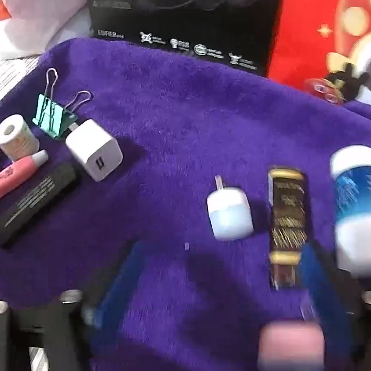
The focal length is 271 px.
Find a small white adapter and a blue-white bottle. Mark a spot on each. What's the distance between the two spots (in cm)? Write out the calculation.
Small white adapter: pixel (229, 212), depth ≈ 14.4 cm
Blue-white bottle: pixel (362, 208), depth ≈ 13.4 cm
Offset in the image plane ≈ 7.4 cm
Depth offset = 14.4 - 13.4 = 1.0 cm
Straight-line distance = √(offset in the image plane² + depth offset²) = √(7.4² + 1.0²) = 7.5 cm
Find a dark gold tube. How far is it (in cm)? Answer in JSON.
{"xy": [286, 221], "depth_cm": 15.3}
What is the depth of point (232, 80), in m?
0.19
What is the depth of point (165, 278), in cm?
14.0
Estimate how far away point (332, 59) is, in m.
0.17
